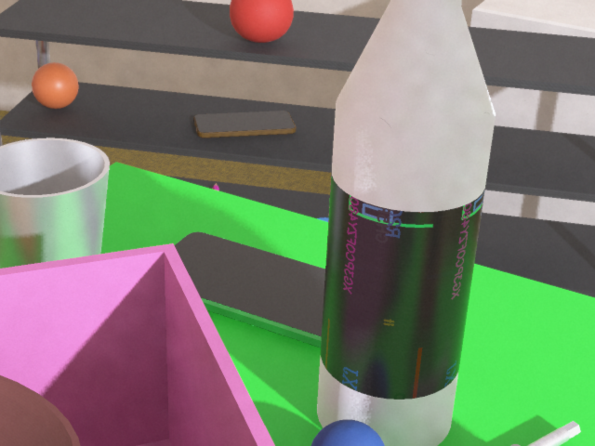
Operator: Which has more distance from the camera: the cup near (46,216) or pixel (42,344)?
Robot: The cup near (46,216).
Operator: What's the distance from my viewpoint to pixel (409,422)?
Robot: ~21.3 inches.
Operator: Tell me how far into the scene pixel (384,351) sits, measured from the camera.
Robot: ~20.4 inches.
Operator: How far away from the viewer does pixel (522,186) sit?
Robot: ~53.3 inches.
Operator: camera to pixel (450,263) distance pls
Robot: ~19.7 inches.
